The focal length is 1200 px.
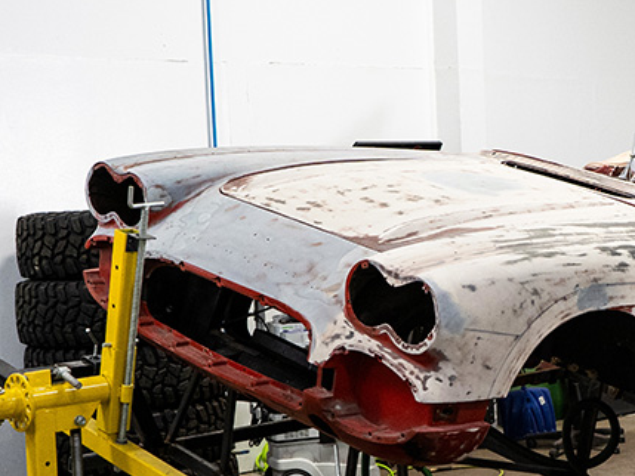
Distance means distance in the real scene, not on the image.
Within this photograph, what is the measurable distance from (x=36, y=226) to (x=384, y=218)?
2.87m

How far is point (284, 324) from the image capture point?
5.22 metres

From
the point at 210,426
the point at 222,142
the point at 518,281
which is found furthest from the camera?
the point at 222,142

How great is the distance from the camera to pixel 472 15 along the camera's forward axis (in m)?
7.37

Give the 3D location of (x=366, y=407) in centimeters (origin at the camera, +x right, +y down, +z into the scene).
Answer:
(11, 39, 279)

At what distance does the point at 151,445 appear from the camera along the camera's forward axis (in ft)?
10.8

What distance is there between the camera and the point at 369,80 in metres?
7.12

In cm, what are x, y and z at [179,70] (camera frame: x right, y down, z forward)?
(-70, -86, 636)

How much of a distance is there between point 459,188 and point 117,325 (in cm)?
97

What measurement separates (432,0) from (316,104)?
3.80ft

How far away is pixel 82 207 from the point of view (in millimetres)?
6028

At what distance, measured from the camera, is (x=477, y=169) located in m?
3.59

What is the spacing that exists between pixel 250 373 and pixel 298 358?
1.07ft

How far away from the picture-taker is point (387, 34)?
23.7 ft

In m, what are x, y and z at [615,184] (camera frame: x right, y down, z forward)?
(0.94, -0.17, 3.73)

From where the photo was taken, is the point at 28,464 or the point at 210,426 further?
the point at 210,426

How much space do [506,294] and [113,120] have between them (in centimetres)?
386

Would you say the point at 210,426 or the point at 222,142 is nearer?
the point at 210,426

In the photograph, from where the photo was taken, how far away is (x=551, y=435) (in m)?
6.40

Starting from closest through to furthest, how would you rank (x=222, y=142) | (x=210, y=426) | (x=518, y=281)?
1. (x=518, y=281)
2. (x=210, y=426)
3. (x=222, y=142)

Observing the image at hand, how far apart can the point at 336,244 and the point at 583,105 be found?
5473 millimetres

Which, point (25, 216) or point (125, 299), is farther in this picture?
point (25, 216)

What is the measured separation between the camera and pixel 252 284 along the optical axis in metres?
2.92
